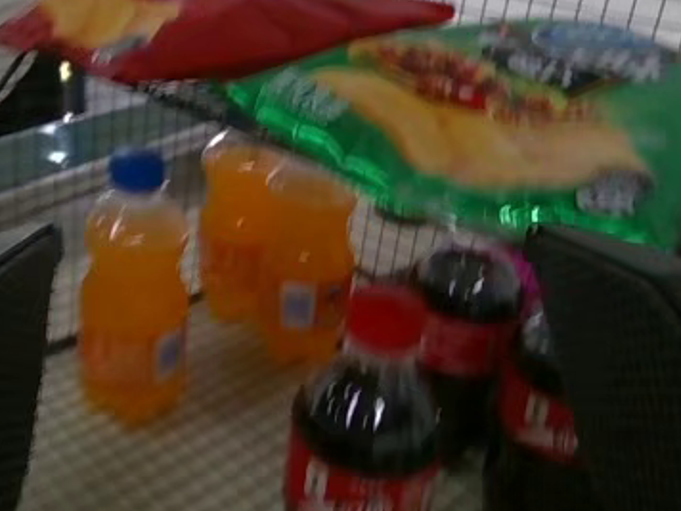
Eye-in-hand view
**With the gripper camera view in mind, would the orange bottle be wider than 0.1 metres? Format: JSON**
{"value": false}

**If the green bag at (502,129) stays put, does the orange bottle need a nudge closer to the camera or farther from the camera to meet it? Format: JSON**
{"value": "closer"}

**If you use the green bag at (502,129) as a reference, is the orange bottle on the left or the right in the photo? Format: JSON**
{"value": "left"}

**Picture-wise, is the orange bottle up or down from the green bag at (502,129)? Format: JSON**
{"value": "down"}

